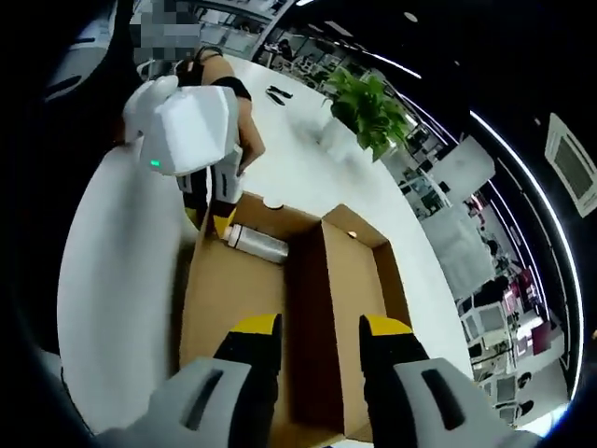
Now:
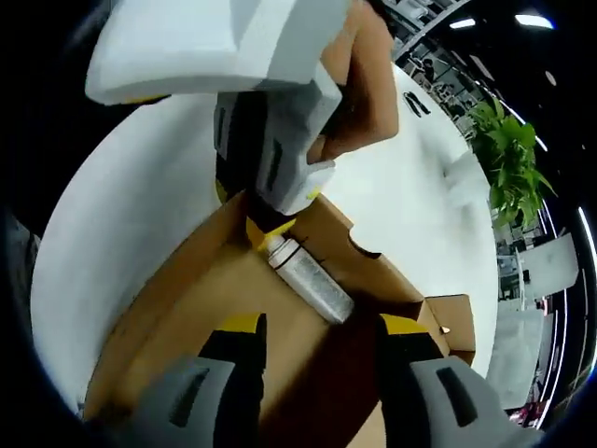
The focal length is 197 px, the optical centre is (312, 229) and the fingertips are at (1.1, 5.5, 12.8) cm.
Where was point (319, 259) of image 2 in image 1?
[254, 227]
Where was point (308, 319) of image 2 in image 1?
[267, 269]
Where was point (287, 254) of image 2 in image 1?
[237, 234]
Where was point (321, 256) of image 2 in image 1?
[254, 225]
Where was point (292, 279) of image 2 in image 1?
[246, 247]
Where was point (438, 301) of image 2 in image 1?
[331, 215]
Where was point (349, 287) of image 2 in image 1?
[279, 235]
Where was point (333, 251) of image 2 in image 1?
[259, 217]
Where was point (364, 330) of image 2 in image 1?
[306, 256]
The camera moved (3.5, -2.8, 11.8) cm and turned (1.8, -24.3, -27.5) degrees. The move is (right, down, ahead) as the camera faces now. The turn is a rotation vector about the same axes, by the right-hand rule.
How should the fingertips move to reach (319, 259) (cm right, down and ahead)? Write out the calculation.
In image 1: (254, 227)
Lens distortion: small
Corrected for the turn = (254, 227) rotated by (-1.8, 24.3, 27.5) degrees = (342, 227)
Shift in y = 227 - 259 = -32 px
Pixels from centre = 227 - 229 = -2 px
Depth = (focal length × move down - pixels from centre × move ahead) / shift = (197 × (-2.8) - (-2) × 11.8) / (-32) = (-551.6 - (-23.6)) / (-32) = -528 / (-32) = 16.5 cm
Right of the camera = (x - centre x) × depth / focal length = (319 - 312) × 16.5 / 197 = 0.6 cm
Down from the camera = (y - centre y) × depth / focal length = (259 - 229) × 16.5 / 197 = 2.5 cm
From the fingertips = (right, down, depth) - fingertips = (0.6, 2.5, 16.5) - (1.1, 5.5, 12.8) = (-0.5, -3.0, 3.7) cm
Between the fingers? no
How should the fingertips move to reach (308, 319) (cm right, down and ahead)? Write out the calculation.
In image 1: (267, 269)
Lens distortion: too large to triangulate
Depth ≈ 18.1 cm
Right of the camera ≈ -0.4 cm
Down from the camera ≈ 9.0 cm
From the fingertips = (right, down, depth) - fingertips = (-0.4, 9.0, 18.1) - (1.1, 5.5, 12.8) = (-1.5, 3.5, 5.3) cm
Between the fingers? no
